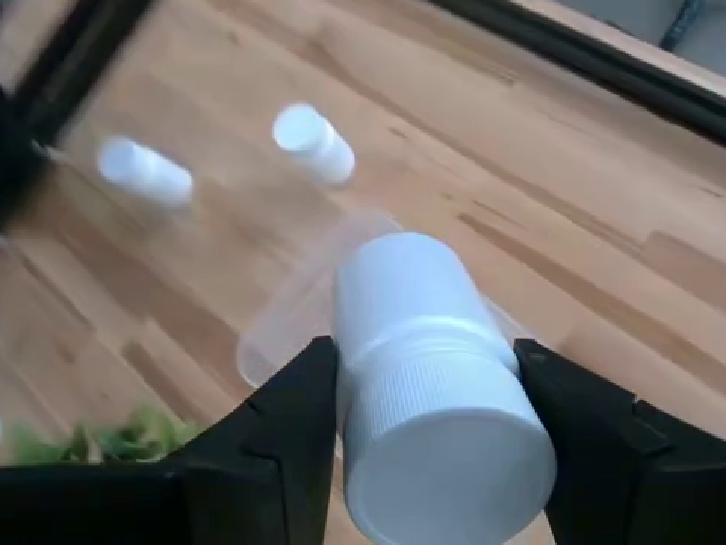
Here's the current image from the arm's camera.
Input: how far away is point (422, 244) from the camera in this shot
Use cm.
Output: 12.5 cm
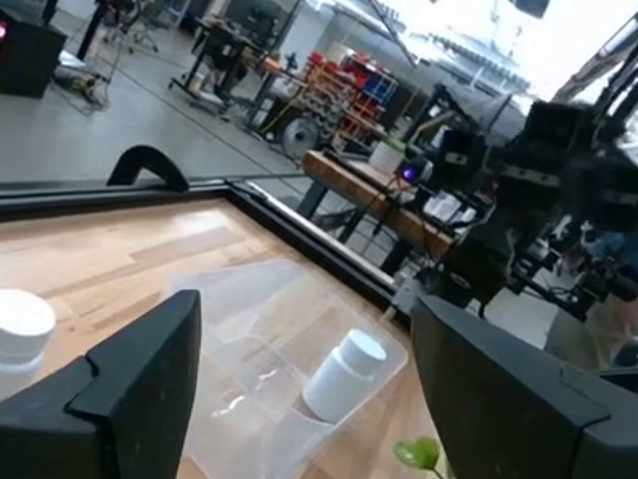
Input: how far away is point (49, 388) from the camera in this shot
Use cm.
Output: 6.2 cm
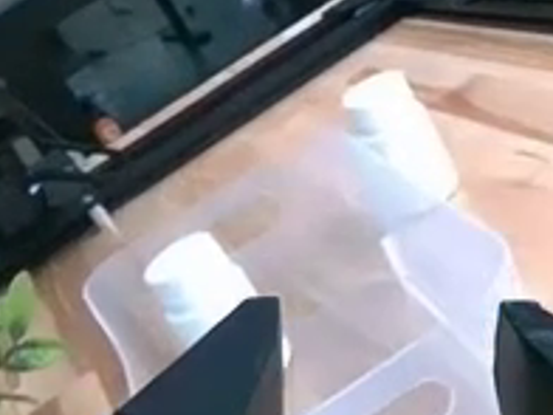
Input: how far away is point (235, 283) from the camera in this shot
Use cm.
Output: 40.7 cm
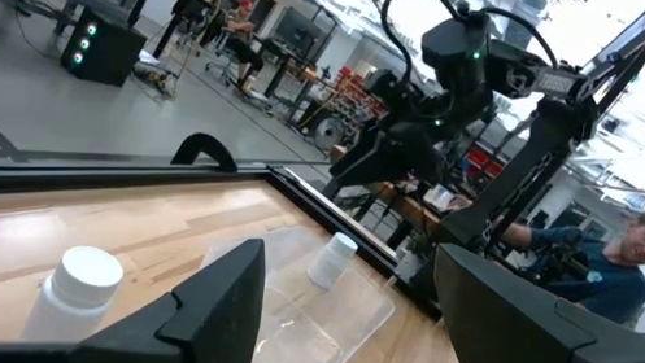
Input: how far away is point (352, 1) from the camera in this shot
Use cm.
Output: 453.9 cm
